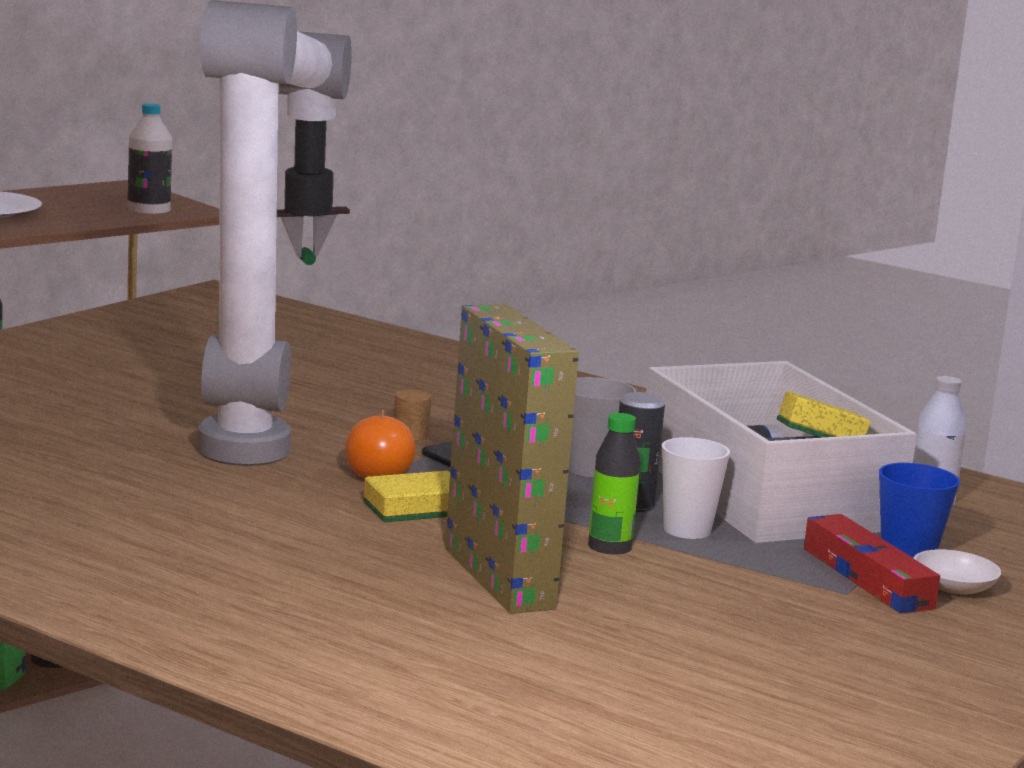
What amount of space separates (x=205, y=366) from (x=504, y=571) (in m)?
0.540

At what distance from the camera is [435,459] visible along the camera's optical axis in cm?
245.9

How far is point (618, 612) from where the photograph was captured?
2.049 meters

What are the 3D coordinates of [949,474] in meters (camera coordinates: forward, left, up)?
(2.281, -0.502, -0.104)

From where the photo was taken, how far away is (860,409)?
240.9cm

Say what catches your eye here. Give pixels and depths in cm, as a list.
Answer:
- box (511, 455): 200.0 cm

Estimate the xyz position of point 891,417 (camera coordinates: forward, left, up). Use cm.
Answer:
(517.2, -98.7, -8.7)

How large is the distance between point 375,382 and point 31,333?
52.0cm

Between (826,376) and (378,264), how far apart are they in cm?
128.1

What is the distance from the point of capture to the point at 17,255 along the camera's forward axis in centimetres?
475.3

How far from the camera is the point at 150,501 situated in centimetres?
225.6

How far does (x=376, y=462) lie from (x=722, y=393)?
48.5 cm

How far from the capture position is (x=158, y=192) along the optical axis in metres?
3.239

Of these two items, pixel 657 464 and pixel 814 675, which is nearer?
pixel 814 675

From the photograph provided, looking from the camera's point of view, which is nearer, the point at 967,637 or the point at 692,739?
the point at 692,739

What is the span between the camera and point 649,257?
630.9 centimetres

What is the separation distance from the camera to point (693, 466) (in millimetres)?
2232

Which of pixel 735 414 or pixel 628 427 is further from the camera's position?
pixel 735 414
